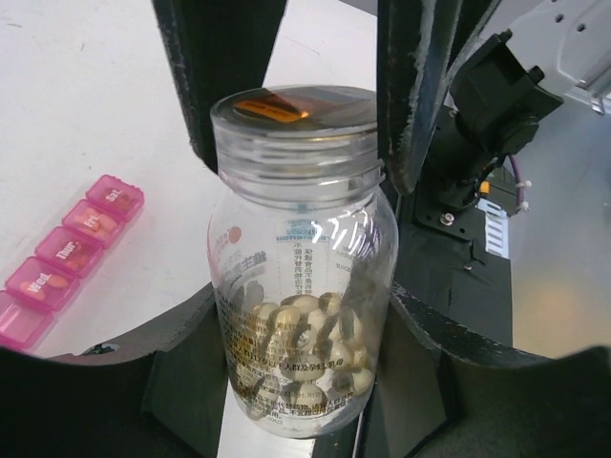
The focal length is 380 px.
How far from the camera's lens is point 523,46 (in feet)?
0.993

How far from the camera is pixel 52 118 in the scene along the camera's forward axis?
1.141ft

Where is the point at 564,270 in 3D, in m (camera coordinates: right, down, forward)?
(0.291, 0.040, 0.419)

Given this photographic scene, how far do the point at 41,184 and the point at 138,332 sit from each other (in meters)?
0.304

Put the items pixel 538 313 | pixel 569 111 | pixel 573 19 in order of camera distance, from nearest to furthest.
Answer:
pixel 573 19 < pixel 538 313 < pixel 569 111

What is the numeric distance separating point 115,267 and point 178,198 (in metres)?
0.081

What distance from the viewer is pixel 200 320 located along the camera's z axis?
0.095 metres

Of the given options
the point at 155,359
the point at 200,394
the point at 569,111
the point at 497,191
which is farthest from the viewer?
the point at 569,111

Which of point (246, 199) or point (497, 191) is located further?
point (497, 191)

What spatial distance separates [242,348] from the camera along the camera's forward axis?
0.101 meters

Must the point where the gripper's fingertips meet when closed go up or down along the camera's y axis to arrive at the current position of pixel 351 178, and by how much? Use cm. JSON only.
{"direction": "up", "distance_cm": 2.9}

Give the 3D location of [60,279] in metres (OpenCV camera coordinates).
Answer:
(-0.177, 0.032, 0.266)

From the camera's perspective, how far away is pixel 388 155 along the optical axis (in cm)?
7.1

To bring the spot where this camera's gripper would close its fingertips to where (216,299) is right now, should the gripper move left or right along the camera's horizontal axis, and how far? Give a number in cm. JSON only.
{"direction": "left", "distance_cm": 2.5}

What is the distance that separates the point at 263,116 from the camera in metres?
0.076

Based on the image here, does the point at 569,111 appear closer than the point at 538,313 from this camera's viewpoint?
No

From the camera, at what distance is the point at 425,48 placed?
0.060 m

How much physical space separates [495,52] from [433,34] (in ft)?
1.049

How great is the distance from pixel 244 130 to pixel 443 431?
6.7 centimetres

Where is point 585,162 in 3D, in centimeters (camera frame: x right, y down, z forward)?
(39.4, -10.2, 52.5)

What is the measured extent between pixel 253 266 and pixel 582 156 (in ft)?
2.002

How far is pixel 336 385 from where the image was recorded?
4.10 inches

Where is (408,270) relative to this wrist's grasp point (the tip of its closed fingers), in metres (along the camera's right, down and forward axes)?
(0.100, 0.018, 0.217)

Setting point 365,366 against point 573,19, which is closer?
point 365,366

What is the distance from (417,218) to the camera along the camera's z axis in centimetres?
39.1

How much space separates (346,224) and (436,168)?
1.195ft

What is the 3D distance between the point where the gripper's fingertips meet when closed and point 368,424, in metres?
0.200
